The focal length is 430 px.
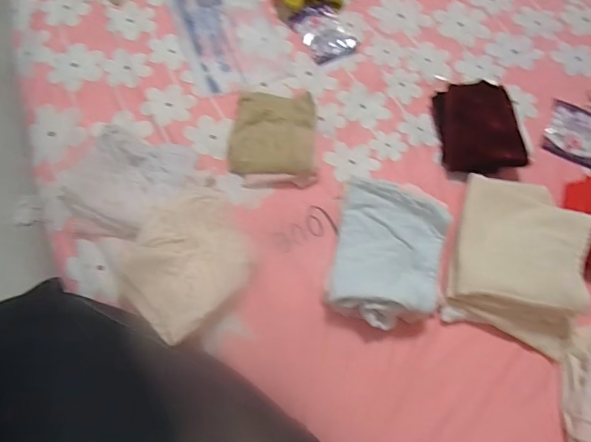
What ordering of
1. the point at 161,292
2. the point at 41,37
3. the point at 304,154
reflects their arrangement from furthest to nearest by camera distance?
the point at 41,37 → the point at 304,154 → the point at 161,292

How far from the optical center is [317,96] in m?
0.656

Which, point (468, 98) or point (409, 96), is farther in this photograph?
point (409, 96)

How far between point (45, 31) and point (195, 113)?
29.3 centimetres

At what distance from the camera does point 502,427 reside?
0.502 meters

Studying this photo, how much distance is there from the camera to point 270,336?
1.679 feet

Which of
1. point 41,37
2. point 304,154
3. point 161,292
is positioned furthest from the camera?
point 41,37

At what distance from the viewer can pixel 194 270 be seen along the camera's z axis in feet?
1.648

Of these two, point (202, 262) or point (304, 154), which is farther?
point (304, 154)

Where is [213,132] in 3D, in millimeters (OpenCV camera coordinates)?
(-120, -130, 613)

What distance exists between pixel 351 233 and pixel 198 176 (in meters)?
0.209

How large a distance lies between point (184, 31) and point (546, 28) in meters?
0.612

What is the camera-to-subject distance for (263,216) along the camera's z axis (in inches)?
22.06

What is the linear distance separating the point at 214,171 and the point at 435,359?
36.5 centimetres

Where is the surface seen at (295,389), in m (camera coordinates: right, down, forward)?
(-0.001, 0.196, 0.501)

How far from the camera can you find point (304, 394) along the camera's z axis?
0.502m

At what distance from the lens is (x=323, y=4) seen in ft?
2.347

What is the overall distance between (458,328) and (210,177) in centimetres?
36.5

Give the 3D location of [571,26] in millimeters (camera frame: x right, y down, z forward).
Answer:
(469, -331, 744)

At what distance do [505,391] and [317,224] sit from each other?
294 millimetres

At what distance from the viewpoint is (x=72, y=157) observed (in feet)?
1.913

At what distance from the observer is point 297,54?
0.681 metres

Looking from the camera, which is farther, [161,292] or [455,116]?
[455,116]
